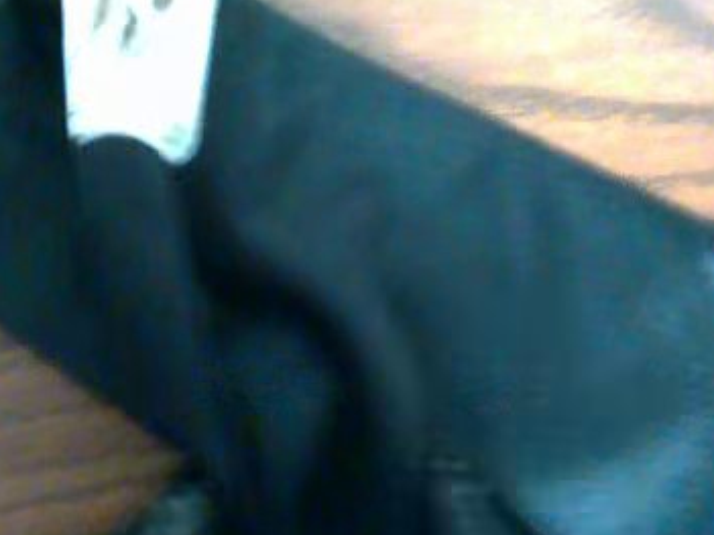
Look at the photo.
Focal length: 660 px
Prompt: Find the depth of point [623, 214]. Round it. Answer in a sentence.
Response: That's 13 cm.

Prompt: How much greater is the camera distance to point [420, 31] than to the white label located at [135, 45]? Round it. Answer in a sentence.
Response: I'd say 2 cm.

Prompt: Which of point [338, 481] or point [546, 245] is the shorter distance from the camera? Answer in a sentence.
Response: Point [338, 481] is nearer.

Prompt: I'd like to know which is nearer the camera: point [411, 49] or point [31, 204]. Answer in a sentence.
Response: Pretty sure it's point [31, 204].

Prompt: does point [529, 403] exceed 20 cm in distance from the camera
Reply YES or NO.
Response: NO.

